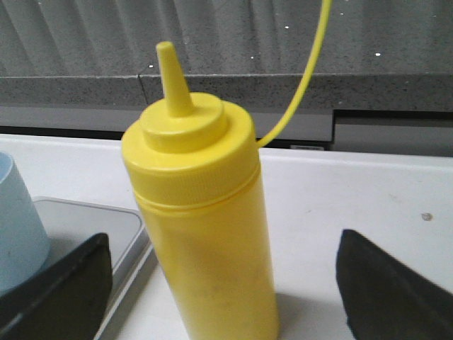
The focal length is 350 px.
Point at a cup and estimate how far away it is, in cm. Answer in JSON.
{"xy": [24, 240], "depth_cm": 24.8}
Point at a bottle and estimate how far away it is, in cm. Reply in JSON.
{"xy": [191, 156], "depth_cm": 14.0}
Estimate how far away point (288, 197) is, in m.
0.353
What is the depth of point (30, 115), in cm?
53.4
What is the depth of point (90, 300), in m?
0.098
